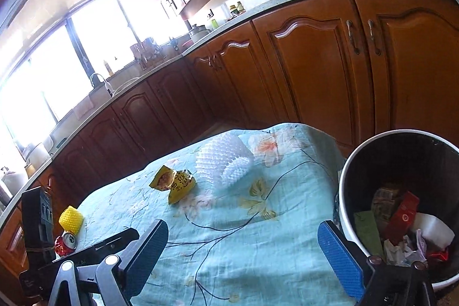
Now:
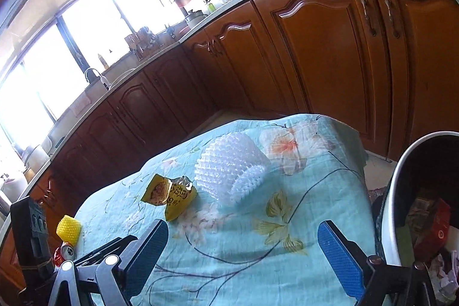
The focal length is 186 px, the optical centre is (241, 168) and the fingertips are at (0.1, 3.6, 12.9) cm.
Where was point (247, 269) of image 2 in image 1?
[233, 234]
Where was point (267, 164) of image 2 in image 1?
[251, 157]
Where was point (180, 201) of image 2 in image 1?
[182, 188]
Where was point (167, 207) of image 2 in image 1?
[171, 192]
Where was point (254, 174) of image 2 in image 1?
[241, 164]
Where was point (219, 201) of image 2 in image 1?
[213, 185]
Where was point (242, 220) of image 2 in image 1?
[231, 199]
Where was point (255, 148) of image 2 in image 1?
[243, 145]
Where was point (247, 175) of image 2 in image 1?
[235, 164]
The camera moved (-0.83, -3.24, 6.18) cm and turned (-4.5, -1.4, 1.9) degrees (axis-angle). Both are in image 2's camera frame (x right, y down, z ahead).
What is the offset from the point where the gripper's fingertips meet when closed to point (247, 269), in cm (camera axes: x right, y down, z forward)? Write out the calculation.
In image 1: (233, 234)
Lens distortion: too large to triangulate
Depth ≈ 15.3 cm
Right of the camera ≈ 0.6 cm
Down from the camera ≈ 9.3 cm
From the fingertips = (right, down, depth) − fingertips = (0.6, 9.3, 15.3) − (0.1, 3.6, 12.9) = (0.5, 5.7, 2.4) cm
Between the fingers? no
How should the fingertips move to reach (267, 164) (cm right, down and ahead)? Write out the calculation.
In image 1: (251, 157)
Lens distortion: small
Without the rotation = (251, 157) rotated by (4.5, 1.4, -1.9) degrees = (255, 142)
Shift in y = 142 − 164 = -22 px
Pixels from centre = 142 − 168 = -26 px
Depth = (focal length × move down − pixels from centre × move ahead) ÷ shift = (186 × (-3.24) − (-26) × 6.18) ÷ (-22) = (-602.64 − (-160.68)) ÷ (-22) = -441.96 ÷ (-22) = 20.1 cm
Right of the camera = (x − centre x) × depth ÷ focal length = (267 − 241) × 20.1 ÷ 186 = 2.8 cm
Down from the camera = (y − centre y) × depth ÷ focal length = (164 − 168) × 20.1 ÷ 186 = -0.4 cm
From the fingertips = (right, down, depth) − fingertips = (2.8, -0.4, 20.1) − (0.1, 3.6, 12.9) = (2.7, -4.0, 7.2) cm
Between the fingers? no
